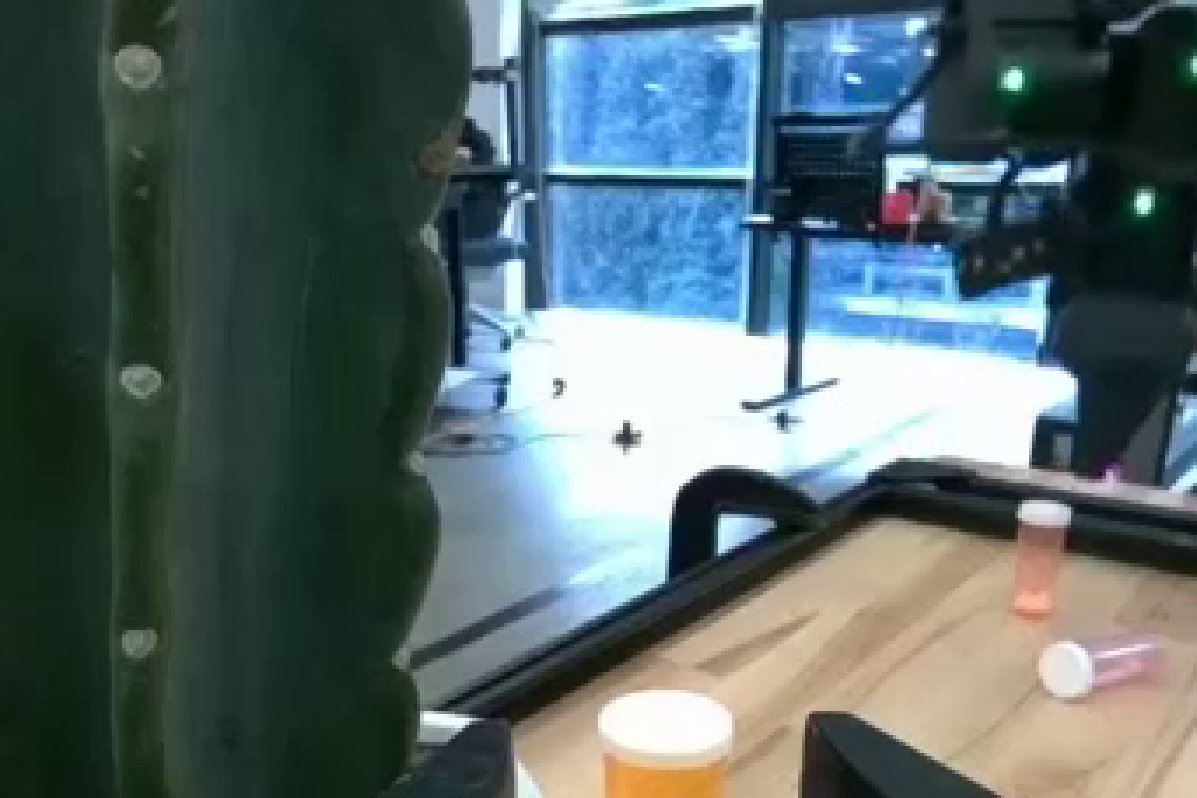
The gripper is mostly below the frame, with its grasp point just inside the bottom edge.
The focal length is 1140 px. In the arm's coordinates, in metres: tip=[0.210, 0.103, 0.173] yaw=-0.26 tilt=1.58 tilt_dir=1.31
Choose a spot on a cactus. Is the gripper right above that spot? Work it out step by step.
Cactus: at (173, 390)
Going straight down, the gripper lands: below the image
Error right in the image: about -0.052 m
Error up in the image: about 0.024 m
Image right, in the arm's axes = (cos(yaw), sin(yaw)) = (cos(-0.26), sin(-0.26)) = (0.966, -0.257)
Image up, in the arm's axes = (-sin(yaw), cos(yaw)) = (0.257, 0.966)
Move = error right * image right + error up * image up = -0.052 * (0.966, -0.257) + 0.024 * (0.257, 0.966) = (-0.044, 0.037) m
New position = tip + move = (0.210, 0.103) + (-0.044, 0.037) = (0.166, 0.140) m
Distance to move = sqrt((-0.044)^2 + 0.037^2) = 0.057 m
Lined up (within 0.02 m)? 0.057 >= 0.02, so no
